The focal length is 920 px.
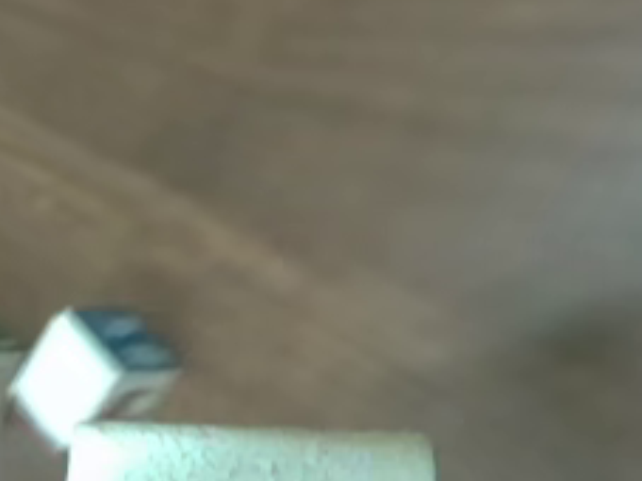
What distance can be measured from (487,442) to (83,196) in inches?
6.20

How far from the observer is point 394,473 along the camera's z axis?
7.9 centimetres

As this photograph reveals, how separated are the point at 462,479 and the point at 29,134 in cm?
19.2

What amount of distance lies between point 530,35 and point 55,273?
0.174 m

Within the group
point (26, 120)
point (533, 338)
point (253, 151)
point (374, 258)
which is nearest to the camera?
point (533, 338)

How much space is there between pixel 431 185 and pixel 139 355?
0.099 m

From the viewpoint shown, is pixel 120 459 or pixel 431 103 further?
pixel 431 103

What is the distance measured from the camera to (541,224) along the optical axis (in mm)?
233

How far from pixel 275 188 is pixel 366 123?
0.034 m

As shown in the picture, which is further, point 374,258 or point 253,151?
point 253,151

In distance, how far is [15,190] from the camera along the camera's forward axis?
0.324m

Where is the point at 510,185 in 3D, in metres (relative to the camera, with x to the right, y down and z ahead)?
(0.048, -0.014, 0.238)

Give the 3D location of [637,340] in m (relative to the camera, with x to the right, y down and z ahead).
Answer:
(0.074, 0.023, 0.220)

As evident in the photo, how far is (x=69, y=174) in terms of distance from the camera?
1.026ft

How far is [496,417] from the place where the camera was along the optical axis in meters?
0.234

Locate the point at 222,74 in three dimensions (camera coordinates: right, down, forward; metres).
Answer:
(-0.031, -0.052, 0.286)

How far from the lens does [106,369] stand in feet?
0.840

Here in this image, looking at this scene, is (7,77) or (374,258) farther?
(7,77)

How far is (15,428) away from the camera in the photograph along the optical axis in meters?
0.313

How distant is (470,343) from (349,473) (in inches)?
6.47

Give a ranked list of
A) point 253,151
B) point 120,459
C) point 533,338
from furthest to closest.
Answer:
1. point 253,151
2. point 533,338
3. point 120,459

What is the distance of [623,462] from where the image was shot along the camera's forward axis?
8.62 inches

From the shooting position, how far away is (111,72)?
1.011ft
